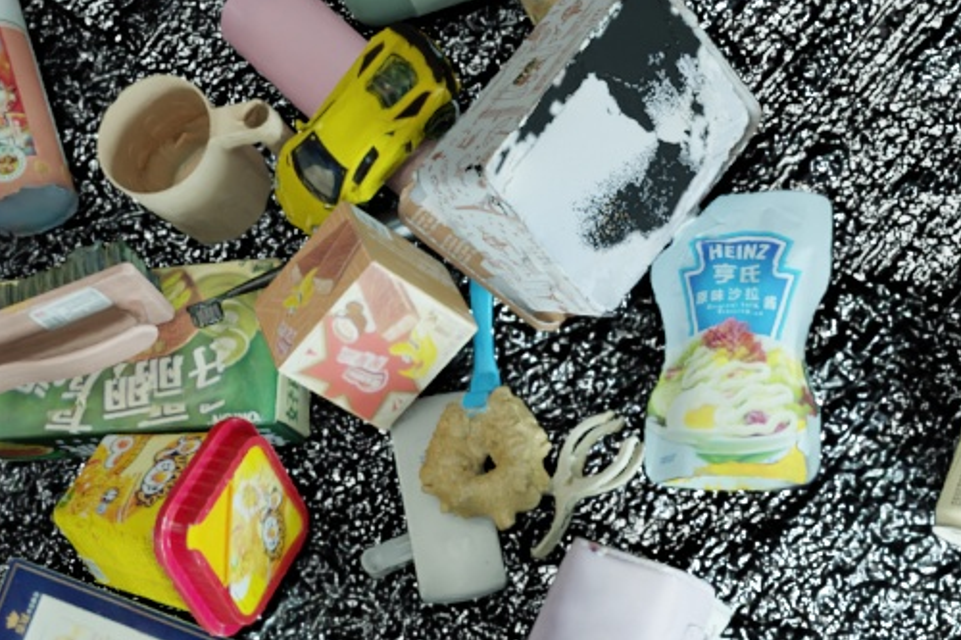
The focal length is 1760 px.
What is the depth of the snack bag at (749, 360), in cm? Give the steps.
Opposite edges: (744, 193), (733, 491)
True size across the line of sight ≈ 18.4 cm
Size in the image = √((744 - 733)² + (491 - 193)²) = 298 px
Depth = focal length × true size / size in the image = 1760 × 18.4 / 298 = 108.7 cm
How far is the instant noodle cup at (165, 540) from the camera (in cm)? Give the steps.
Opposite edges: (91, 453), (289, 569)
True size across the line of sight ≈ 14.8 cm
Size in the image = √((289 - 91)² + (569 - 453)²) = 229 px
Depth = focal length × true size / size in the image = 1760 × 14.8 / 229 = 113.7 cm
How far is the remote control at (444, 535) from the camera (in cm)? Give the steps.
Opposite edges: (421, 399), (468, 601)
True size across the line of sight ≈ 13.3 cm
Size in the image = √((468 - 421)² + (601 - 399)²) = 207 px
Depth = focal length × true size / size in the image = 1760 × 13.3 / 207 = 113.1 cm
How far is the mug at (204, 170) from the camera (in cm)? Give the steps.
Opposite edges: (97, 133), (272, 183)
True size across the line of sight ≈ 12.3 cm
Size in the image = √((272 - 97)² + (183 - 133)²) = 182 px
Depth = focal length × true size / size in the image = 1760 × 12.3 / 182 = 118.9 cm
